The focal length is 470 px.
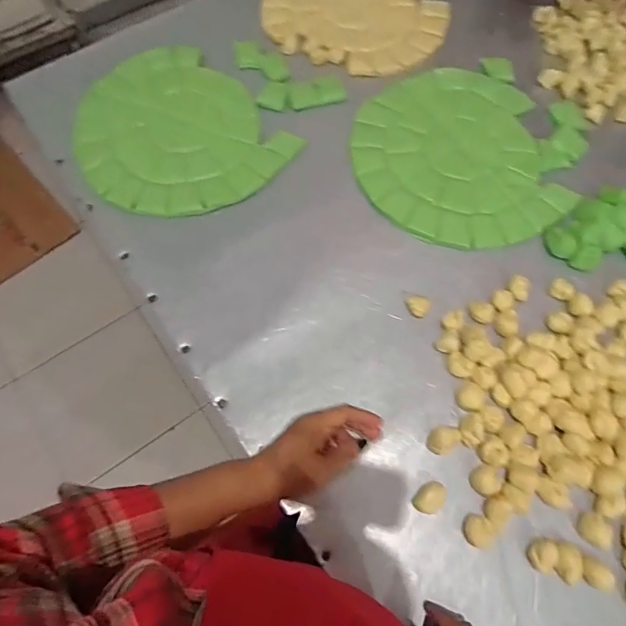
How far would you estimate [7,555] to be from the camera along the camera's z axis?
32.7cm

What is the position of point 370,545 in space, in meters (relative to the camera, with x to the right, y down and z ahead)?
(0.061, 0.244, 0.491)

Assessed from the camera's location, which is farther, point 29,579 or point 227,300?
point 227,300

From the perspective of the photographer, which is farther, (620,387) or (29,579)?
(620,387)

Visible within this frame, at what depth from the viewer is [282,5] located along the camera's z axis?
78.6cm

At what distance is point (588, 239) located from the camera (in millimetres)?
586

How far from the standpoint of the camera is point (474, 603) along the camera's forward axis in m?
0.461

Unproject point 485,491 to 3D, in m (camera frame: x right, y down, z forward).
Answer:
(0.188, 0.193, 0.500)

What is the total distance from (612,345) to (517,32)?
1.920 ft

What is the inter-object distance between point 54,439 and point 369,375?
1.121m

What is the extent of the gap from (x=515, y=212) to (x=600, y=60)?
357 millimetres

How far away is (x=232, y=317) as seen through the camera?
1.950 feet

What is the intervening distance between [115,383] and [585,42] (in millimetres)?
1351

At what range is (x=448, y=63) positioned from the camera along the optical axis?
0.754m

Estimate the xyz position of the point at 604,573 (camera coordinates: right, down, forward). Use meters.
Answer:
(0.296, 0.265, 0.460)

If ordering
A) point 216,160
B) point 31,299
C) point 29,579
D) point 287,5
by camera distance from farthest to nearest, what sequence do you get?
point 31,299 → point 287,5 → point 216,160 → point 29,579

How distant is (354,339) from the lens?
1.908ft

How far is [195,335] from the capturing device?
589 mm

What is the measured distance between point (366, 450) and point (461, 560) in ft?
0.478

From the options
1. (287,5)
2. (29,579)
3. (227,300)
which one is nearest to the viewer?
(29,579)

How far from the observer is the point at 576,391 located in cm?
52.9

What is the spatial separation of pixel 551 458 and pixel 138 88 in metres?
0.759

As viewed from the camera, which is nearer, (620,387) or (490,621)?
(490,621)
